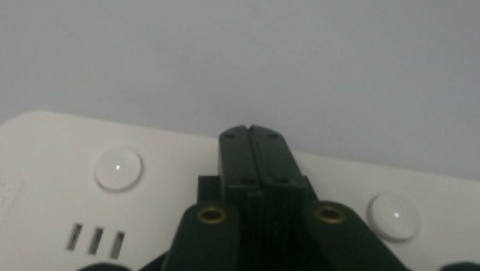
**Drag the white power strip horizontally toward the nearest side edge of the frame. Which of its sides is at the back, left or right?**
right

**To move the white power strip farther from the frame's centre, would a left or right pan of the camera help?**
right

